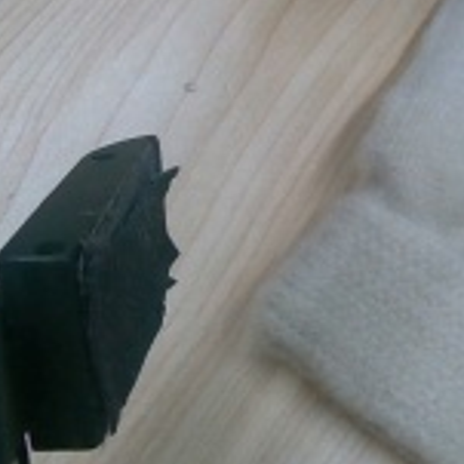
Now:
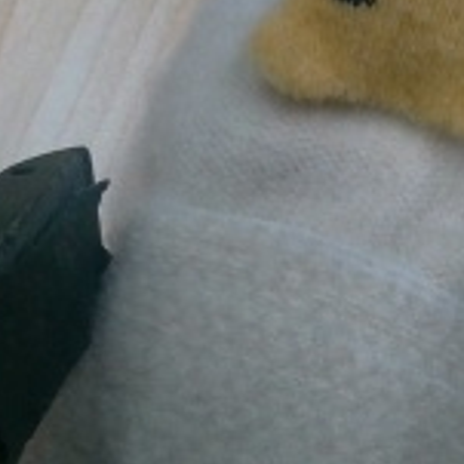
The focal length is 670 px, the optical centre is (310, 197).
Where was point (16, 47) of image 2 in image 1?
[277, 48]
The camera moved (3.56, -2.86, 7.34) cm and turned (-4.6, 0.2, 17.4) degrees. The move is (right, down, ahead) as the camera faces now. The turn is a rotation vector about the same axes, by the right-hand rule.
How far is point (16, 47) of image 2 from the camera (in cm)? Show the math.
Same point in image 1: (277, 48)
Lens distortion: small
Corrected for the turn = (277, 48) rotated by (4.6, -0.2, -17.4) degrees = (222, 9)
Parallax in x = 222 - 16 = 206 px
Pixels from centre = 222 - 310 = -88 px
Depth = (focal length × move right - pixels from centre × move ahead) / parallax = (670 × 3.56 - (-88) × 7.34) / 206 = (2385.2 - (-645.92)) / 206 = 3031.12 / 206 = 14.7 cm
